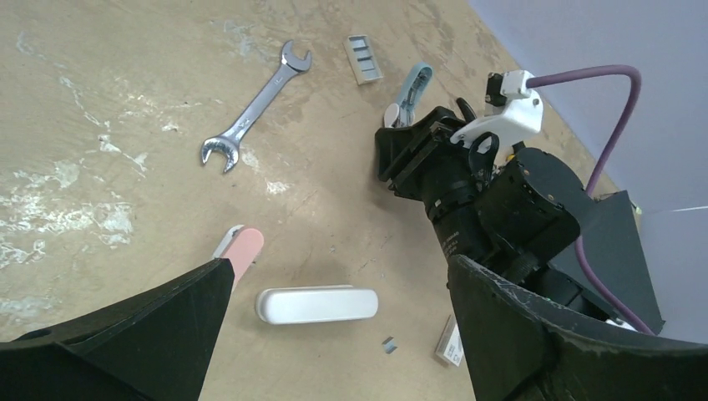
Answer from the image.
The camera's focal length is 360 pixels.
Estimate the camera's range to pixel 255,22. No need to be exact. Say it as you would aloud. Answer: Thirty-seven centimetres
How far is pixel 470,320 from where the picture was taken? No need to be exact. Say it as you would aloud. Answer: Twelve centimetres
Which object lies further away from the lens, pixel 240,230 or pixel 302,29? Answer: Pixel 302,29
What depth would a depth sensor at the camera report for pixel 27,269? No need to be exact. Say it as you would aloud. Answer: Twenty-five centimetres
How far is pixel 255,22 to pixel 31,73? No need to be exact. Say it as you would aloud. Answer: Nineteen centimetres
